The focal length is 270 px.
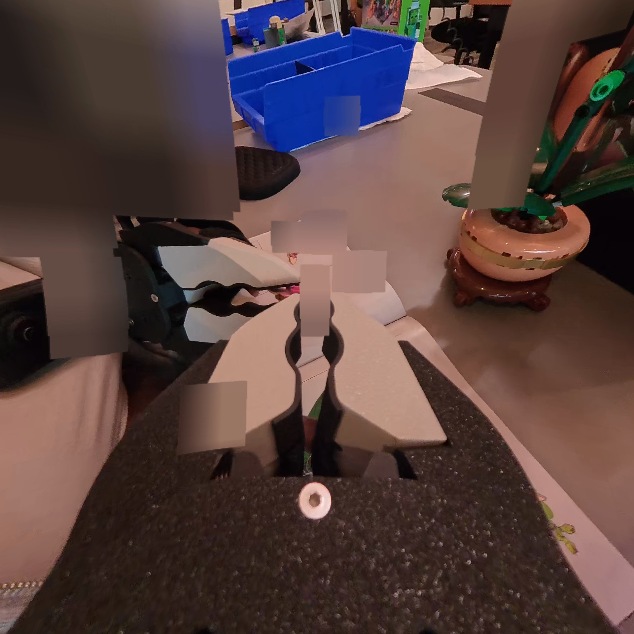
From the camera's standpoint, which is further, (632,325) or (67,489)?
(632,325)

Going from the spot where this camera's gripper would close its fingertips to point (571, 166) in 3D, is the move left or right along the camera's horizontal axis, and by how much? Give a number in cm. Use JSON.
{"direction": "right", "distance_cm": 22.3}

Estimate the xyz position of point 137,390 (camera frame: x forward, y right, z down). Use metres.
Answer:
(0.235, -0.159, 0.065)

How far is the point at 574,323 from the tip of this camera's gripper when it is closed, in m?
0.227

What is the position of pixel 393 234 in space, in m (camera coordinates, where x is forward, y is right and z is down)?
(0.315, 0.090, -0.097)

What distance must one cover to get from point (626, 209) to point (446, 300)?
0.146 m

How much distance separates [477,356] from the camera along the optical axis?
8.37 inches

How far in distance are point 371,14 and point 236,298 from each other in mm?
1056

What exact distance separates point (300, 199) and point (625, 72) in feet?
1.040

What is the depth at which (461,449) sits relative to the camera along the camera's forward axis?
62 millimetres

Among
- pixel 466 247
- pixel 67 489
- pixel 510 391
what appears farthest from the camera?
pixel 466 247

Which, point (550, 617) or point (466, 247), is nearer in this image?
point (550, 617)

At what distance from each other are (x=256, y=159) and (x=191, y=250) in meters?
0.369

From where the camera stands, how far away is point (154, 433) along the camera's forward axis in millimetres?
64

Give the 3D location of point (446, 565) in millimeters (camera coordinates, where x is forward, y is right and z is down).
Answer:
(42, 20, 39)

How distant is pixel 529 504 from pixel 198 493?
0.211 feet

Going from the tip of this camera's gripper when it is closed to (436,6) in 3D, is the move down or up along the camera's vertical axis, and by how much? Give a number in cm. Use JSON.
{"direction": "up", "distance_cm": 215.9}

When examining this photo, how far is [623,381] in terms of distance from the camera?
188mm

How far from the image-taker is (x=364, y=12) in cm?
79.0

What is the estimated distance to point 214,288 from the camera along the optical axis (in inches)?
7.60

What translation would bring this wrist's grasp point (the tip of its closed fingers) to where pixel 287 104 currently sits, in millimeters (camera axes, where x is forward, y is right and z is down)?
(281, -45, -329)

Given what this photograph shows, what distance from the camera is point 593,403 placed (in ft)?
0.596

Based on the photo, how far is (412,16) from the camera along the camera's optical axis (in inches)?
27.66

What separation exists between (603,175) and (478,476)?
19.9 cm

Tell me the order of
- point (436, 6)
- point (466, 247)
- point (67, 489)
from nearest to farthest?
point (67, 489) < point (466, 247) < point (436, 6)

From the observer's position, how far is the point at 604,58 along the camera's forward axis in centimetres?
19.0

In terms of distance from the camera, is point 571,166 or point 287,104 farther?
point 287,104
